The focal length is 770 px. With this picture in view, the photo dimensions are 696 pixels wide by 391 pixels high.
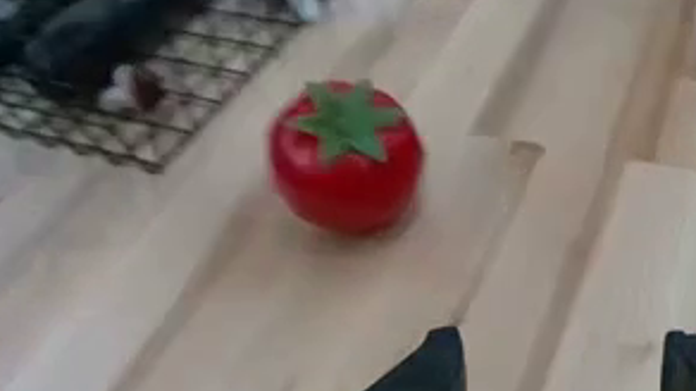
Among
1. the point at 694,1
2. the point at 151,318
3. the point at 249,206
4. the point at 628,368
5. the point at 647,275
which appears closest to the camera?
the point at 628,368

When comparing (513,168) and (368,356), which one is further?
(513,168)

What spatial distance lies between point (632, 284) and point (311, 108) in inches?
6.29

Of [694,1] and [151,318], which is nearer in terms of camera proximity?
[151,318]

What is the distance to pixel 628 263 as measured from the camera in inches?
12.88

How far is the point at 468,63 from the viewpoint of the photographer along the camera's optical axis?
45.9 centimetres

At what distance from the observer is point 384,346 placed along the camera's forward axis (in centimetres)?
32.6

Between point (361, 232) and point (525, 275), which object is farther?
point (361, 232)

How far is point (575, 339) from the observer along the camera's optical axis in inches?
12.06

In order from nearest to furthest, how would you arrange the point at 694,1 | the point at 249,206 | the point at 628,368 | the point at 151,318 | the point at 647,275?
the point at 628,368 < the point at 647,275 < the point at 151,318 < the point at 249,206 < the point at 694,1

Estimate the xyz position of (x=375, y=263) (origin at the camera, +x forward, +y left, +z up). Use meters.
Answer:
(0.361, -0.014, -0.032)

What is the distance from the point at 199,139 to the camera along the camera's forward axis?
458mm

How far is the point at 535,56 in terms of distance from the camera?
0.45m

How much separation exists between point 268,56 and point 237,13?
2.45 inches

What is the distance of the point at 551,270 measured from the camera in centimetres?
33.5

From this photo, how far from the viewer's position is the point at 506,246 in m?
0.35

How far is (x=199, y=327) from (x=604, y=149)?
0.21 meters

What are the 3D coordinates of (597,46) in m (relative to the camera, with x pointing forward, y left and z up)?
(0.446, -0.148, 0.089)

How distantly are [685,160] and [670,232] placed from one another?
50 millimetres

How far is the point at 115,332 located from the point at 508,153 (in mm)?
205

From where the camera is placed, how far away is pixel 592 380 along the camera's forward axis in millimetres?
291

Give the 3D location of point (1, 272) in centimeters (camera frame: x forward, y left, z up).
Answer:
(41.0, 16.5, -3.8)

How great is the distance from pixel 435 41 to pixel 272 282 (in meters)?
0.20
